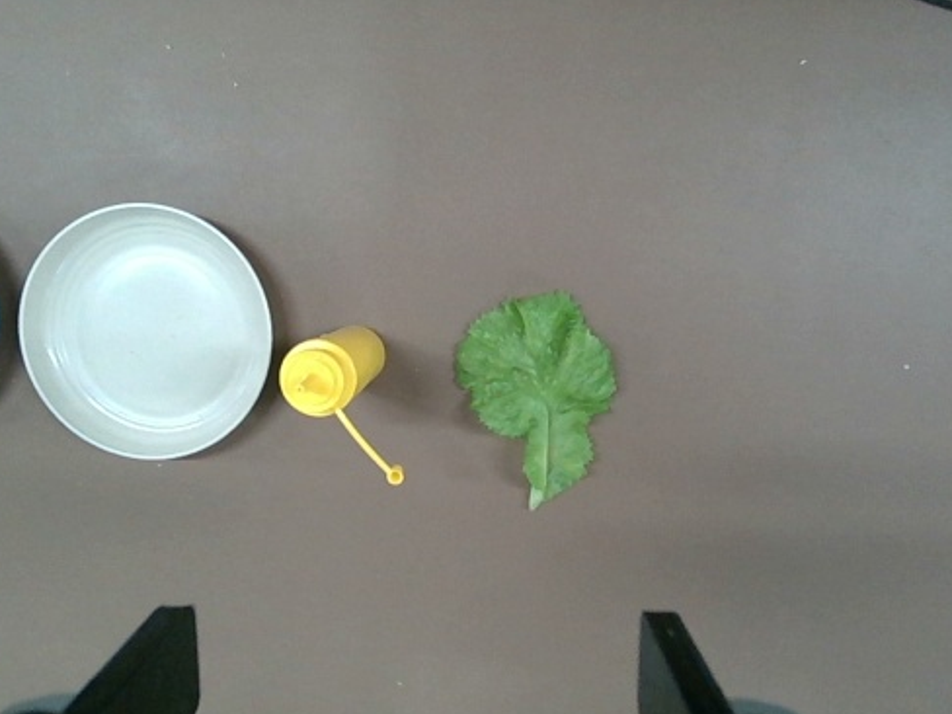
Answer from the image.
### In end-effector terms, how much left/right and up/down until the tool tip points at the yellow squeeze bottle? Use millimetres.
To center the yellow squeeze bottle on the tool axis, the gripper moves 73 millimeters to the left and 17 millimeters up.

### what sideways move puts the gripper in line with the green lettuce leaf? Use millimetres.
The horizontal offset in the image from the tool tip to the green lettuce leaf is 63 millimeters to the right.

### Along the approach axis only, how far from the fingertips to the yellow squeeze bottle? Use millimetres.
Along the gripper's pointing direction, the yellow squeeze bottle lies ahead of the fingertips by 290 millimeters.

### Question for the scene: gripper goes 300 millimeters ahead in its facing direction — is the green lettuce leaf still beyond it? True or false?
true

